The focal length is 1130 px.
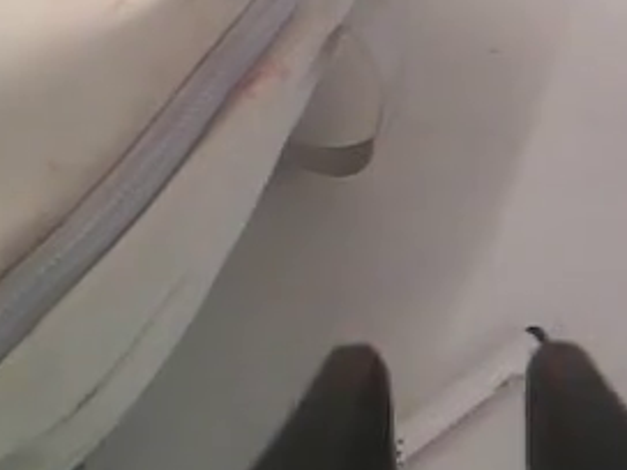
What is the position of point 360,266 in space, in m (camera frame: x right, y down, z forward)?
(0.020, 0.013, 0.482)

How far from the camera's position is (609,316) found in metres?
0.47

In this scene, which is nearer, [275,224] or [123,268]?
[123,268]

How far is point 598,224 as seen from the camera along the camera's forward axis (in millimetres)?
496

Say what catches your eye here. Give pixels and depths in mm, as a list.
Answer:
- marker (469, 402): 438 mm

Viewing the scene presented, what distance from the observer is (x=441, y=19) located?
0.58 m

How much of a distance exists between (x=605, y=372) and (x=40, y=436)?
22.3 cm

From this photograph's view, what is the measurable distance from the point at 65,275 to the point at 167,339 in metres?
0.04

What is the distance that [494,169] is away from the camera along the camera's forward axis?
20.32 inches

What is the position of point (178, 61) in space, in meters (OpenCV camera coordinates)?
(-0.042, -0.055, 0.362)

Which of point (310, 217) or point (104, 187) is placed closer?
point (104, 187)

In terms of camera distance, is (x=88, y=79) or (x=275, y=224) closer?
(x=88, y=79)

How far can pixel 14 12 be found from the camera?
0.38 metres

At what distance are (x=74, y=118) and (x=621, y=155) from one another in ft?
0.90

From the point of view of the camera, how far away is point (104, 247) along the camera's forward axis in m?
0.35

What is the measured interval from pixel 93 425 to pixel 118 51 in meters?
0.11

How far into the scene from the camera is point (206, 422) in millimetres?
437

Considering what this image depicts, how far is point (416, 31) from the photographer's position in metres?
0.58
